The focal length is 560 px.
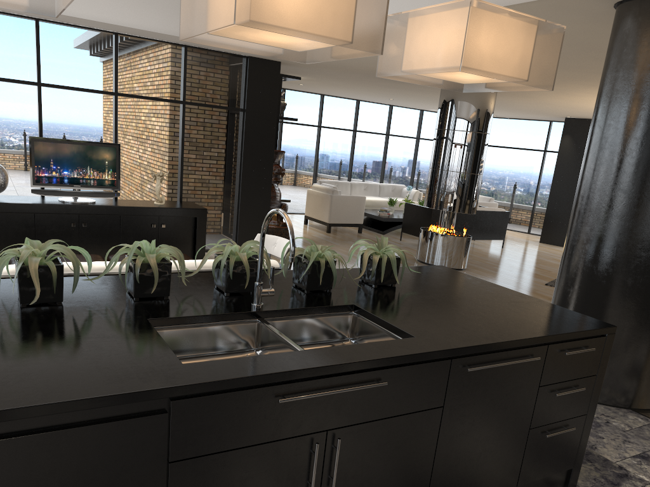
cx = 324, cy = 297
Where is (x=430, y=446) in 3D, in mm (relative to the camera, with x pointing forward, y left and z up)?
(2113, -399, -562)

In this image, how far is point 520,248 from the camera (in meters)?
11.6

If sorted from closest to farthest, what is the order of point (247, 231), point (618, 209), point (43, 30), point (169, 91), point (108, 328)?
point (108, 328), point (618, 209), point (43, 30), point (169, 91), point (247, 231)

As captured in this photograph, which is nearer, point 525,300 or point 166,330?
point 166,330

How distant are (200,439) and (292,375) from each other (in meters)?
0.32

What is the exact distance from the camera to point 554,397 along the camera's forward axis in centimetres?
244

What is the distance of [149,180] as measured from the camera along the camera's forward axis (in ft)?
24.7

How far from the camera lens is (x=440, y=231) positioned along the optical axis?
28.8 ft

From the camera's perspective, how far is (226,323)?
2.16 m

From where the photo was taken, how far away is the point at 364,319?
2385mm

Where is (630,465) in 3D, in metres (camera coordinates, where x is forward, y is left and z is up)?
(3.03, -1.65, -0.91)

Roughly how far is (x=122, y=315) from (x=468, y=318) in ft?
4.62

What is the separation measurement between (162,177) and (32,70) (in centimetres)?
183

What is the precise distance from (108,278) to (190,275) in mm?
382

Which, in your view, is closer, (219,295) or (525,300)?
(219,295)

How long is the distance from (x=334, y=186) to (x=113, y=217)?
260 inches

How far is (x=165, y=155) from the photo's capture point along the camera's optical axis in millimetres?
7536

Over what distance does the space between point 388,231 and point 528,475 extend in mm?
9271

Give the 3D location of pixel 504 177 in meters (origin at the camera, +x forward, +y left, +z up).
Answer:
(14.28, -4.59, 3.06)

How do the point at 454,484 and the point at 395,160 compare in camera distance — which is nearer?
the point at 454,484

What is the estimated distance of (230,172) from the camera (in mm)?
8068

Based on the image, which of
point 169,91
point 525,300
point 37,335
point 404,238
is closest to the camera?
point 37,335

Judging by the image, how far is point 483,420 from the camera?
2234mm
